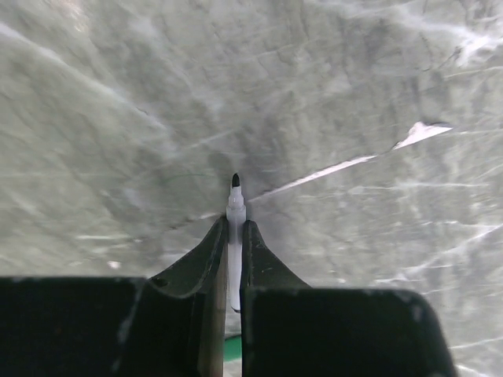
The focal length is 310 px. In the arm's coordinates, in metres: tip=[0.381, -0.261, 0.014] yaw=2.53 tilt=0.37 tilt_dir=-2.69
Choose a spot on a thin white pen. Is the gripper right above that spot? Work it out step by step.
Thin white pen: at (236, 210)
Going straight down, the gripper lands at: (237, 221)
Gap right in the image ≈ 0.000 m
Gap up in the image ≈ 0.011 m
Image right, in the arm's axes = (cos(yaw), sin(yaw)) = (cos(2.53), sin(2.53)) = (-0.819, 0.574)
Image up, in the arm's axes = (-sin(yaw), cos(yaw)) = (-0.574, -0.819)
Move = gap right × image right + gap up × image up = 0.000 × (-0.819, 0.574) + 0.011 × (-0.574, -0.819) = (-0.006, -0.009) m
Target = tip + move = (0.381, -0.261) + (-0.006, -0.009) = (0.375, -0.270) m
Length of the move = √((-0.006)² + (-0.009)²) = 0.011 m
Lined up (within 0.02 m)? 0.011 < 0.02, so yes
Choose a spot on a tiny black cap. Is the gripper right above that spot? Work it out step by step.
Tiny black cap: at (236, 184)
Going straight down, the gripper lands at: (237, 221)
Gap right in the image ≈ 0.000 m
Gap up in the image ≈ 0.023 m
Image right, in the arm's axes = (cos(yaw), sin(yaw)) = (cos(2.53), sin(2.53)) = (-0.819, 0.574)
Image up, in the arm's axes = (-sin(yaw), cos(yaw)) = (-0.574, -0.819)
Move = gap right × image right + gap up × image up = 0.000 × (-0.819, 0.574) + 0.023 × (-0.574, -0.819) = (-0.013, -0.019) m
Target = tip + move = (0.381, -0.261) + (-0.013, -0.019) = (0.368, -0.280) m
Length of the move = √((-0.013)² + (-0.019)²) = 0.023 m
Lined up (within 0.02 m)? 0.023 ≥ 0.02, so no
